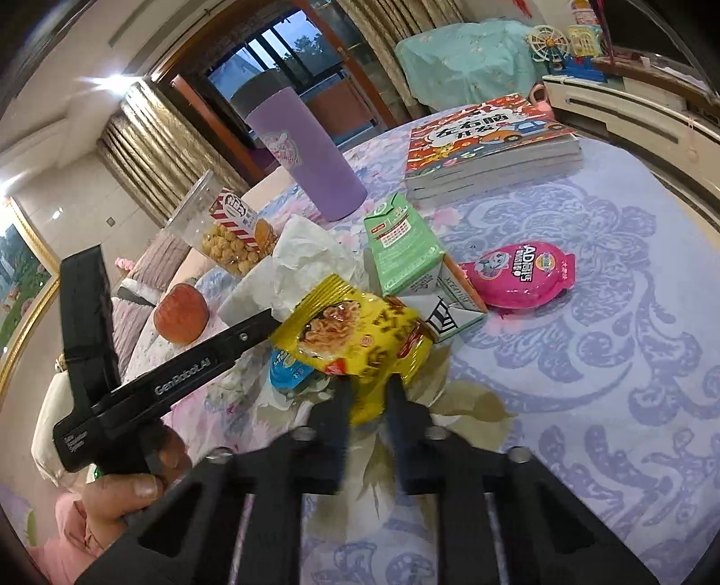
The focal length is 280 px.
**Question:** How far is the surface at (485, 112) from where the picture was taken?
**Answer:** 240 mm

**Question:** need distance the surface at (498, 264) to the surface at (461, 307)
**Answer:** 34 mm

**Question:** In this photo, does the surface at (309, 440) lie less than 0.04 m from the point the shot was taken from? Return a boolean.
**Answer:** false

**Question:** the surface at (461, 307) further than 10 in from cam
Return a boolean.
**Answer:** false

